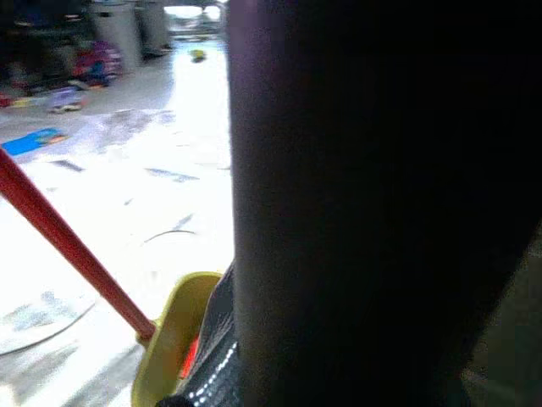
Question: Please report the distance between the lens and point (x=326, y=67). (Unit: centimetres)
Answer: Estimated at 5.0 cm.

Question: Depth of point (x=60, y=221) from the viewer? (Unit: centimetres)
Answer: It's about 35.6 cm away.

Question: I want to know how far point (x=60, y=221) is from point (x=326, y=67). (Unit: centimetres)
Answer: About 38.0 cm apart.

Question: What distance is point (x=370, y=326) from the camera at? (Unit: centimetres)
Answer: Looks like 6.1 cm.

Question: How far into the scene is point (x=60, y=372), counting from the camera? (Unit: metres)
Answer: About 0.860 m from the camera.

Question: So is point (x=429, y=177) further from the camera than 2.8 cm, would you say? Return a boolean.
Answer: True

